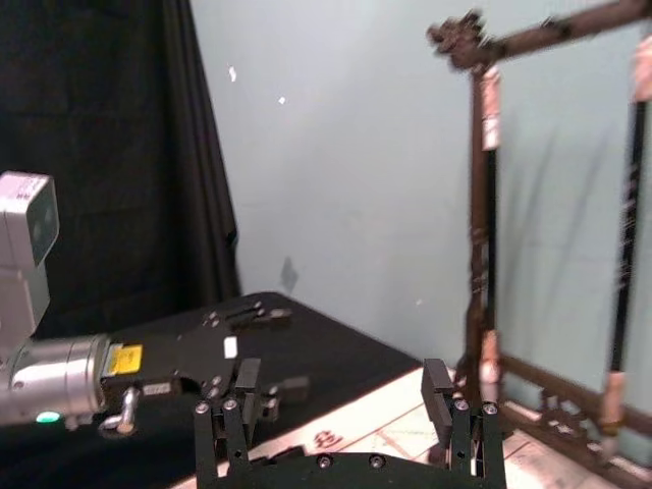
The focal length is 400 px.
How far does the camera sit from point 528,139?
14.64 inches

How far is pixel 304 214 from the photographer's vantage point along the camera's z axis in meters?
0.72

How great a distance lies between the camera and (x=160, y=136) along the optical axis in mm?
889

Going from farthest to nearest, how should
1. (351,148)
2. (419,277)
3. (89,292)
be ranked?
(89,292), (351,148), (419,277)

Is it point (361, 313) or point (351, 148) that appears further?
point (361, 313)

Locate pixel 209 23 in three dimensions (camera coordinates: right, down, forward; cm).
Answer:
(-24.9, -48.3, 87.0)

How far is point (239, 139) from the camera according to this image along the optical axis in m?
0.86

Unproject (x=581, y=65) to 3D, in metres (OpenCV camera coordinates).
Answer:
(0.211, -0.147, 0.325)

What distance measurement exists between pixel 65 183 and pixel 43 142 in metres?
0.08

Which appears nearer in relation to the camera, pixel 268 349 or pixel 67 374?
pixel 67 374

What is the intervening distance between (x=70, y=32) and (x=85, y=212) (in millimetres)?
342

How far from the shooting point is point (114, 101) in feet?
2.68

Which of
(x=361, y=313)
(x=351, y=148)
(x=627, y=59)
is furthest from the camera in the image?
(x=361, y=313)

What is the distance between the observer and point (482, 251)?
0.31 metres

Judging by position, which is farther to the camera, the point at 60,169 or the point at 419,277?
the point at 60,169

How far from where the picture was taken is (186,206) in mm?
919

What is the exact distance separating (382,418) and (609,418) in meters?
0.23

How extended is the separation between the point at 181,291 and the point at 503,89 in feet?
2.67

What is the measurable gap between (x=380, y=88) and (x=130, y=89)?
23.23 inches

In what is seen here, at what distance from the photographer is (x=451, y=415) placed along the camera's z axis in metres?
0.14

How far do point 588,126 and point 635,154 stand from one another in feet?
0.47

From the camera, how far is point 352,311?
66.1 cm

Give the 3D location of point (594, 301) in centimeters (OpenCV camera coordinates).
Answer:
(24.1, 5.0, 35.3)
